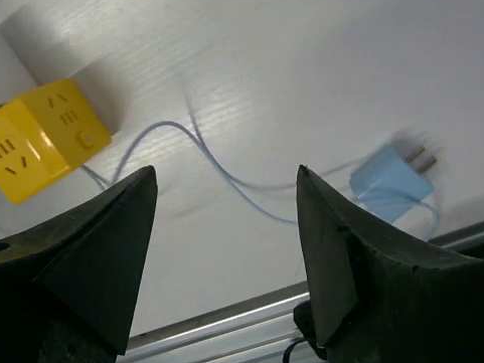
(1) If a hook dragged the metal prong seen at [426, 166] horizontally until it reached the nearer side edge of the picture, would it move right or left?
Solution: right
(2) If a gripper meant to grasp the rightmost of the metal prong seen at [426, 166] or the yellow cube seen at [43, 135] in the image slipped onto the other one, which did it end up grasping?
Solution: the yellow cube
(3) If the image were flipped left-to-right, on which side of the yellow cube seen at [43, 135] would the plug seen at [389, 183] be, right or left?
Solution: left
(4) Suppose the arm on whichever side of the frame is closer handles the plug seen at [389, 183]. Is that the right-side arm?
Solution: yes
